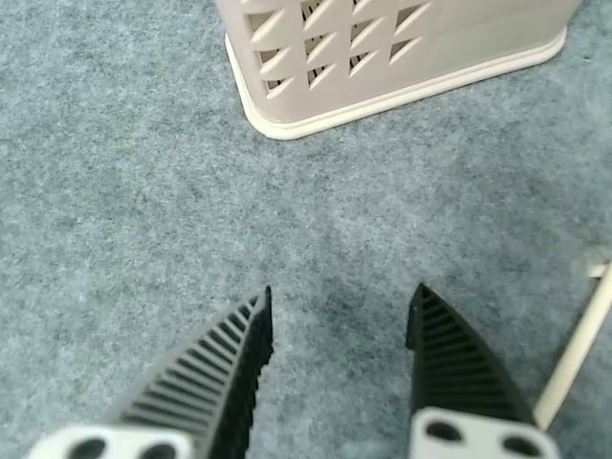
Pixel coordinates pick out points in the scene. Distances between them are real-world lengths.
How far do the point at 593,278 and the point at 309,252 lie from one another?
10.2 cm

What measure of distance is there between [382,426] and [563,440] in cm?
6.0

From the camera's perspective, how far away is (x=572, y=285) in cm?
15.4

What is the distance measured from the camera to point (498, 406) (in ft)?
0.265

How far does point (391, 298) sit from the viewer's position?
6.14 inches

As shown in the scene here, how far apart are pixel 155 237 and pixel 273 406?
0.251 ft

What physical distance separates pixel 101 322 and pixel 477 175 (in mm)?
151

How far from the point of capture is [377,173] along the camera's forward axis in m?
0.166

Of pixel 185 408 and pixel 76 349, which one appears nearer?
pixel 185 408

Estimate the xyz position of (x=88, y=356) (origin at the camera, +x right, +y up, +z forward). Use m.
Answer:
(-0.077, -0.048, 0.159)

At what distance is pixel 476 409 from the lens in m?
0.080

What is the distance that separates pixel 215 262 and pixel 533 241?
0.385 feet

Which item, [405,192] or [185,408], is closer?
[185,408]

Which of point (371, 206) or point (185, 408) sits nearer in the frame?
point (185, 408)

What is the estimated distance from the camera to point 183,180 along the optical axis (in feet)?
0.568

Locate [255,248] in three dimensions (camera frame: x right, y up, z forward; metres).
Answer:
(-0.016, -0.009, 0.165)

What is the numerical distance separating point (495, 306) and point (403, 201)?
0.163ft

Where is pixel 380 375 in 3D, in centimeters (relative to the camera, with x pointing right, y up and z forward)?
(2.9, -5.2, 15.2)

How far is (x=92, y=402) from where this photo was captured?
156 millimetres

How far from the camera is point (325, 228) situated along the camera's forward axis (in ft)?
0.536

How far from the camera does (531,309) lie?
154 millimetres
